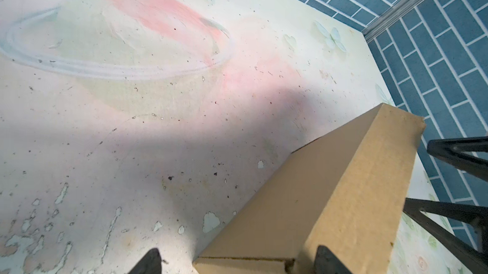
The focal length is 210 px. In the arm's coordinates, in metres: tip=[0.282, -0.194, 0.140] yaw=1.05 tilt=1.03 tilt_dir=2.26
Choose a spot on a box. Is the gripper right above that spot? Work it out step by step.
Box: pixel (331, 199)
Going straight down, the gripper lands at: (160, 253)
Gap right in the image ≈ 0.058 m
Gap up in the image ≈ 0.025 m
Image right, in the arm's axes = (cos(yaw), sin(yaw)) = (cos(1.05), sin(1.05)) = (0.498, 0.867)
Image up, in the arm's axes = (-sin(yaw), cos(yaw)) = (-0.867, 0.498)
Move = gap right × image right + gap up × image up = 0.058 × (0.498, 0.867) + 0.025 × (-0.867, 0.498) = (0.007, 0.063) m
Goal = tip + move = (0.282, -0.194) + (0.007, 0.063) = (0.289, -0.131) m
Distance to move = √(0.007² + 0.063²) = 0.063 m
Lined up (within 0.02 m)? 0.063 ≥ 0.02, so no
